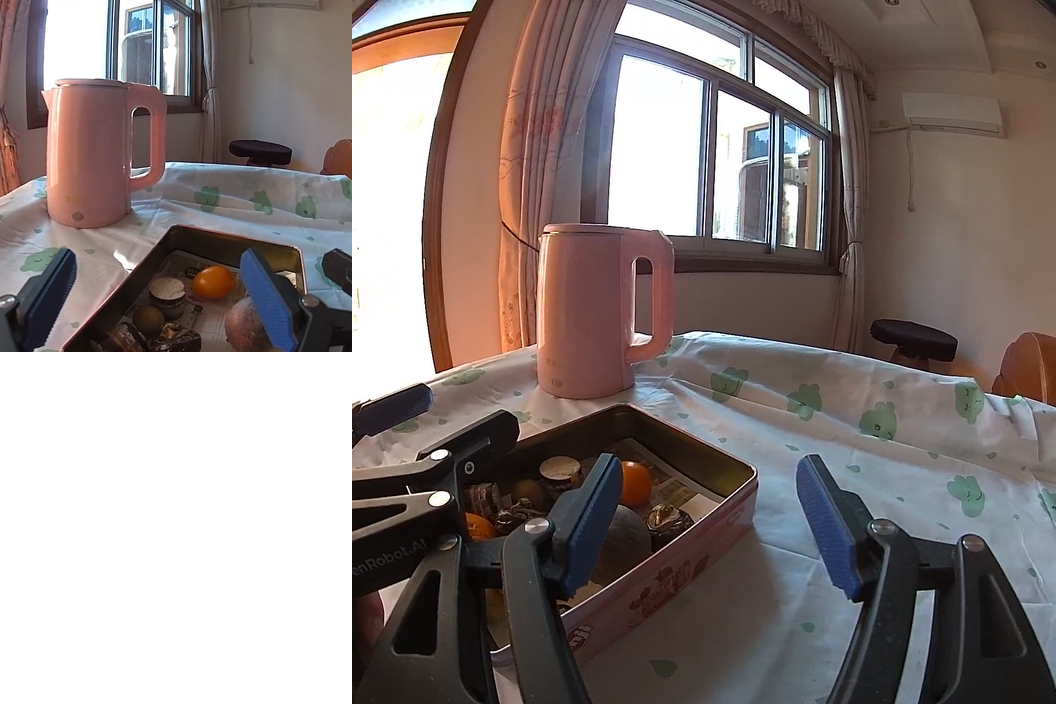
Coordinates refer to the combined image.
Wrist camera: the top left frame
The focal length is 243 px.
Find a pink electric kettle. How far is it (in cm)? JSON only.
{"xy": [93, 153], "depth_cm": 33.1}
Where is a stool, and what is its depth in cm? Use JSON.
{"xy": [260, 151], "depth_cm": 193.4}
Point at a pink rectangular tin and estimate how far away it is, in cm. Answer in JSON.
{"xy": [228, 242], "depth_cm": 25.7}
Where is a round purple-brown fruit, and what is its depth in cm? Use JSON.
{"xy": [244, 324], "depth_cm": 14.5}
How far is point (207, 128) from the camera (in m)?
2.342
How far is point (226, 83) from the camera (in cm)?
240.9
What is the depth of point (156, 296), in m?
0.185
